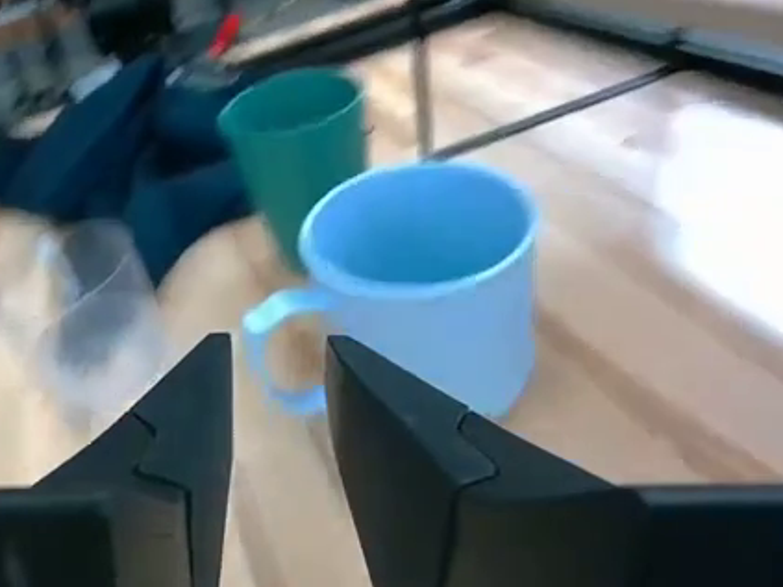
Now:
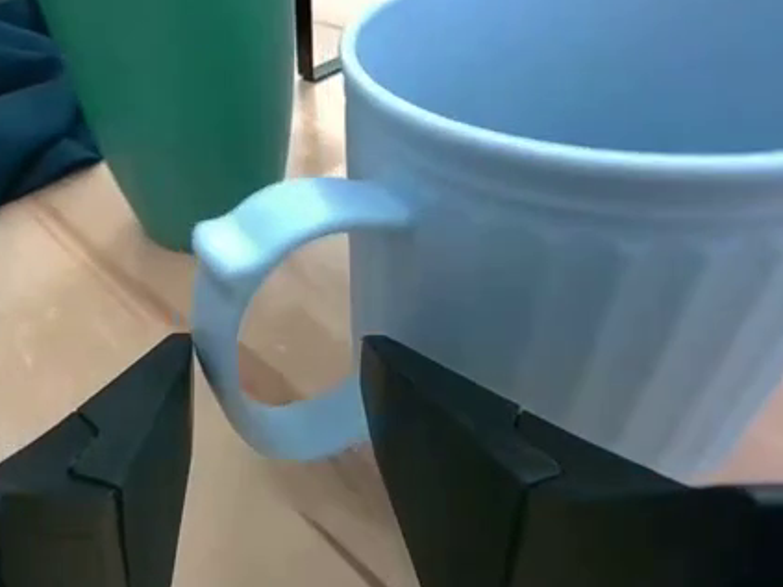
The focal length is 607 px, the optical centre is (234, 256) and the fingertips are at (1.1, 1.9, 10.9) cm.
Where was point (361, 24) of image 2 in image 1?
[318, 212]
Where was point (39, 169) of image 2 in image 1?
[232, 211]
